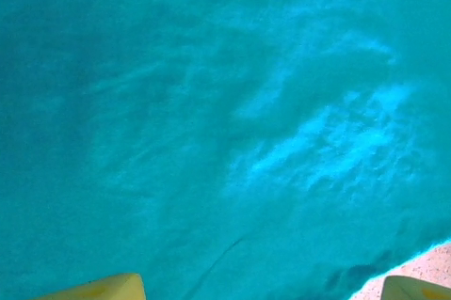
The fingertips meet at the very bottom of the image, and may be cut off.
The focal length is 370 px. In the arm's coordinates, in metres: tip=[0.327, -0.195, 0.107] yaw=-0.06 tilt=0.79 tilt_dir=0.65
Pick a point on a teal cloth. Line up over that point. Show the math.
Teal cloth: at (239, 122)
Where the gripper would land: (141, 236)
Offset right in the image ≈ 0.052 m
Offset up in the image ≈ 0.055 m
Image right, in the arm's axes = (cos(yaw), sin(yaw)) = (cos(-0.06), sin(-0.06)) = (0.998, -0.060)
Image up, in the arm's axes = (-sin(yaw), cos(yaw)) = (0.060, 0.998)
Move = offset right × image right + offset up × image up = 0.052 × (0.998, -0.060) + 0.055 × (0.060, 0.998) = (0.055, 0.052) m
New position = tip + move = (0.327, -0.195) + (0.055, 0.052) = (0.382, -0.143) m
Distance to move = √(0.055² + 0.052²) = 0.076 m
Already lined up (within 0.02 m)? 0.076 ≥ 0.02, so no
